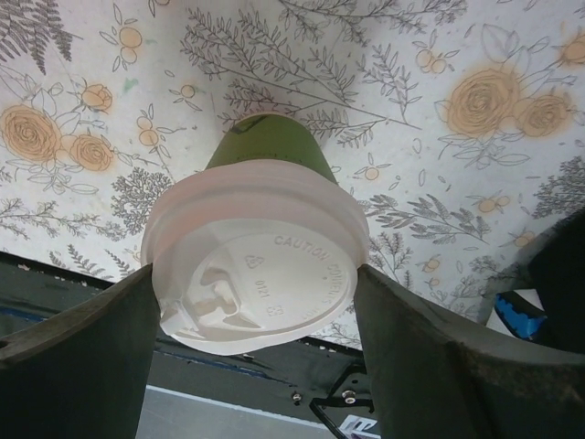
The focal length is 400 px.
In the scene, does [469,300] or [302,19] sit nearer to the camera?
[302,19]

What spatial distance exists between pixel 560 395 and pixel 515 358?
1.4 cm

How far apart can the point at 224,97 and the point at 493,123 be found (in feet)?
0.56

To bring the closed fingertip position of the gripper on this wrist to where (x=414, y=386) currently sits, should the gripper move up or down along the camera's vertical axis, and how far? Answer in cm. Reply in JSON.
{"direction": "down", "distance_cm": 1.8}

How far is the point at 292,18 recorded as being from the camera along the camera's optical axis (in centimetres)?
22.0

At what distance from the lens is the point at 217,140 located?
0.26 m

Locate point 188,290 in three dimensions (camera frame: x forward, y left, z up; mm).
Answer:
(136, 37, -25)

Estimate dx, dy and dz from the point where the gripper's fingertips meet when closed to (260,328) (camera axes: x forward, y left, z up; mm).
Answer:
(2, -1, -22)

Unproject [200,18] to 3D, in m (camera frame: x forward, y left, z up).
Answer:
(0.218, 0.052, 0.112)

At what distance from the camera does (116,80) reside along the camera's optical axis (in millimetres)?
233

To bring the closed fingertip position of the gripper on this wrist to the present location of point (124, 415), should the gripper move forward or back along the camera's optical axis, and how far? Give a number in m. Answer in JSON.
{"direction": "back", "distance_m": 0.045}

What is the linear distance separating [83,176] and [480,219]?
288mm

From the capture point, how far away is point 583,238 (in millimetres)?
289

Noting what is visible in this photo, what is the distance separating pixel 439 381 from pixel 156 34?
22.4cm

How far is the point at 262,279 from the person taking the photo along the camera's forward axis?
138mm

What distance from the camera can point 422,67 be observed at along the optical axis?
0.24 m

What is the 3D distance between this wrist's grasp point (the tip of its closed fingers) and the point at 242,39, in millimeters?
145

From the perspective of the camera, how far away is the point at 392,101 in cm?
24.9

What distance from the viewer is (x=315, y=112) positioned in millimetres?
251

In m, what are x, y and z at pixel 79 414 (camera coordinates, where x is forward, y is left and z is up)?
(0.077, 0.044, -0.040)

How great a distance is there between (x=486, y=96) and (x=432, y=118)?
0.03 meters

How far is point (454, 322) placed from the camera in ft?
0.30

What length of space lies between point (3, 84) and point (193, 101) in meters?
0.12

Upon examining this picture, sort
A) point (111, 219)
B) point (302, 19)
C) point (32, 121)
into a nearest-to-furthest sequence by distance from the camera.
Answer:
point (302, 19) < point (32, 121) < point (111, 219)

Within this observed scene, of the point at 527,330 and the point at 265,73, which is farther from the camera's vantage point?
the point at 527,330

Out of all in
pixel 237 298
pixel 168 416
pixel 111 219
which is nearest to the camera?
pixel 237 298

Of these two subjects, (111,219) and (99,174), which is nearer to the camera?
(99,174)
